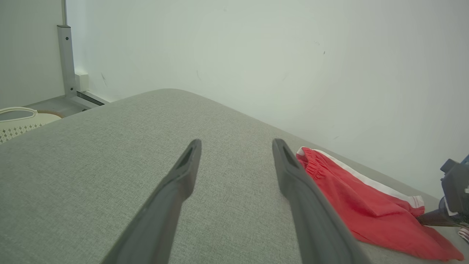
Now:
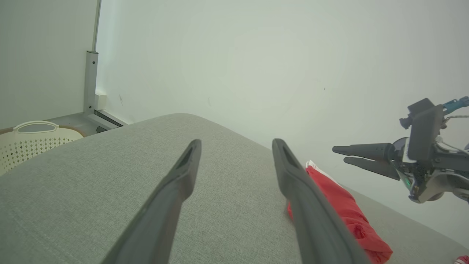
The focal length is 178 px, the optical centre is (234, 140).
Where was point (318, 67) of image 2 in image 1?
[317, 27]
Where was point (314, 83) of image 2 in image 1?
[313, 45]
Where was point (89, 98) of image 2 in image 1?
[68, 79]
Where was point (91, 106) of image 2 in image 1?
[72, 88]
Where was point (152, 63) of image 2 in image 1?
[132, 34]
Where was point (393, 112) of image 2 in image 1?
[399, 76]
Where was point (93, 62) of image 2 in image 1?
[67, 38]
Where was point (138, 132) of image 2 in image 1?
[115, 112]
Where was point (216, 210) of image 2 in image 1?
[203, 194]
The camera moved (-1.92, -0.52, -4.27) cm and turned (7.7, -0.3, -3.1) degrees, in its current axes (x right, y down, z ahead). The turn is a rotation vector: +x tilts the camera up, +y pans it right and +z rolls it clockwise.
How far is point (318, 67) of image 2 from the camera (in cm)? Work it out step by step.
Same point in image 1: (317, 27)
Lens distortion: small
With the camera's turn undone = (317, 27) rotated by (-7.7, 0.3, 3.1) degrees = (317, 62)
Shift in y = 62 - 67 = -5 px, too small to triangulate
Estimated depth: about 63.0 cm
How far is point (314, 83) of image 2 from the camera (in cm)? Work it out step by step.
Same point in image 1: (313, 45)
Lens distortion: small
With the camera's turn undone = (313, 45) rotated by (-7.7, 0.3, 3.1) degrees = (314, 78)
Shift in y = 78 - 83 = -5 px, too small to triangulate
Estimated depth: about 64.7 cm
